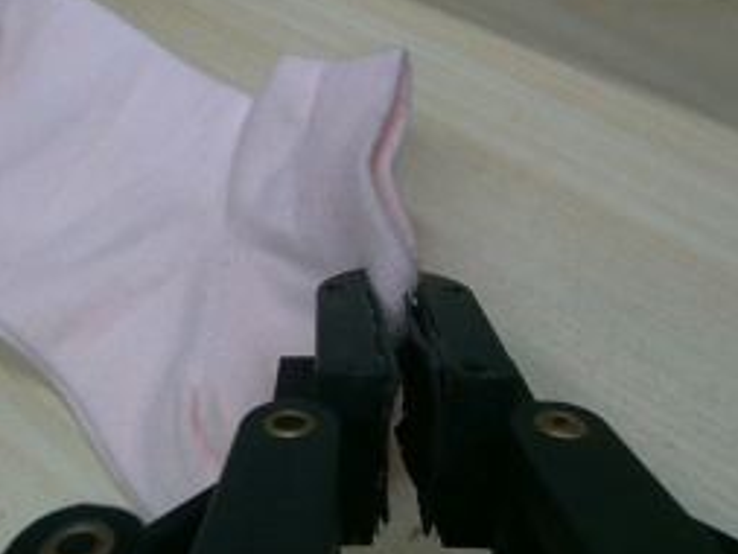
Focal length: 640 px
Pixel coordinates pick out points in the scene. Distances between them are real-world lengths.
Question: distance from pixel (118, 333) to pixel (158, 421)?
Answer: 1.0 inches

Question: What depth would a depth sensor at the camera report for pixel (374, 398)?
Answer: 3.0 inches

Question: Guess how far pixel (217, 138) is from the lens.
Answer: 6.2 inches

Question: Find the distance between pixel (471, 185) and the camera.
Answer: 6.0 inches

Question: Which of pixel (476, 333) and pixel (724, 377) is the camera farther from?
Answer: pixel (724, 377)

Question: the depth at pixel (118, 333)?
Answer: 5.0 inches

Question: Please tell me the depth of pixel (158, 421) as seen from the camera.
Answer: 4.5 inches

